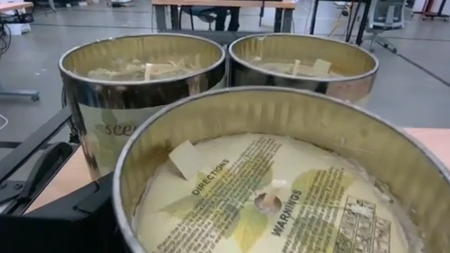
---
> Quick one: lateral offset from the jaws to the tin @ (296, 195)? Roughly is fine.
10mm right
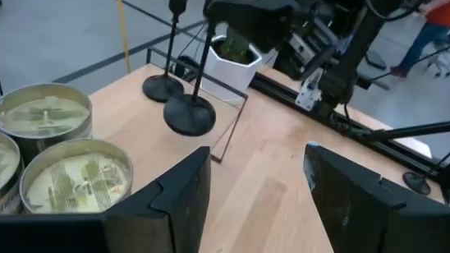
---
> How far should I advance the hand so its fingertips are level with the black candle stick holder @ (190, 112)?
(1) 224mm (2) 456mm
1
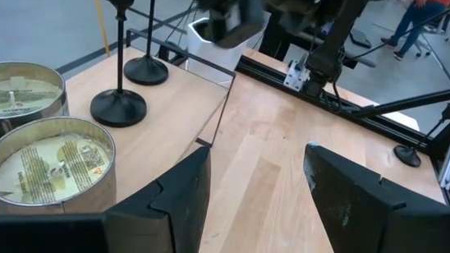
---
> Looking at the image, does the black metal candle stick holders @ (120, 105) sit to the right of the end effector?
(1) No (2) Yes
1
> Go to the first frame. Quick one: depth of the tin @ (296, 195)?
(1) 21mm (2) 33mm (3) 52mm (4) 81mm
4
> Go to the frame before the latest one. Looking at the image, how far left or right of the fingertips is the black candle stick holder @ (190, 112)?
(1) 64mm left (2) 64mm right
1
